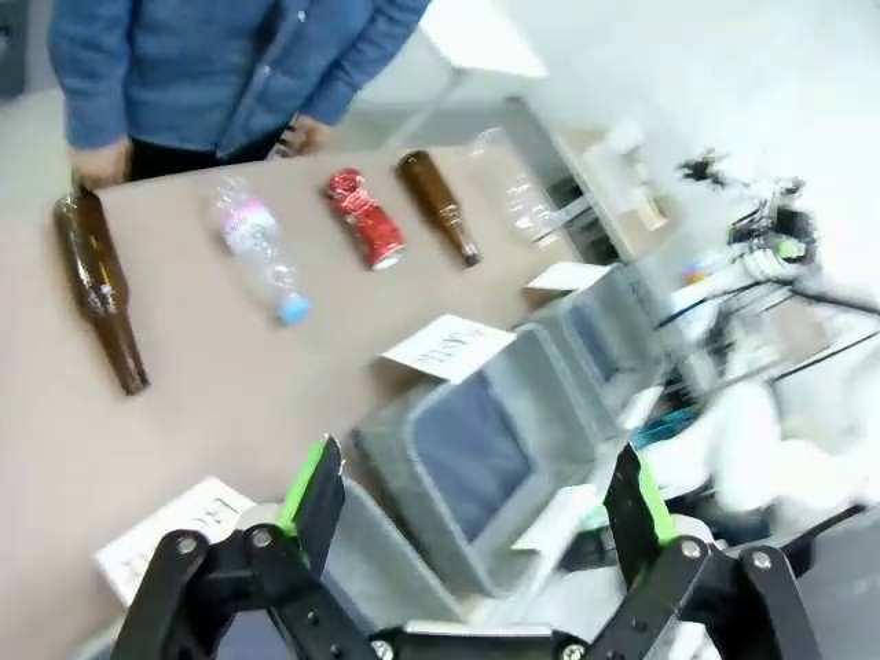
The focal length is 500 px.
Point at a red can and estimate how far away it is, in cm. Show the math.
Location: (380, 237)
Opposite edges: (339, 173), (393, 263)
Apparent size = √((393 − 339)² + (263 − 173)²) = 105 px
Physical size ≈ 13.6 cm
Depth = focal length × physical size / apparent size = 500 × 13.6 / 105 = 64.8 cm
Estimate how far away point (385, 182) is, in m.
0.71
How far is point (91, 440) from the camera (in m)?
0.34
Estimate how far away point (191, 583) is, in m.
0.09
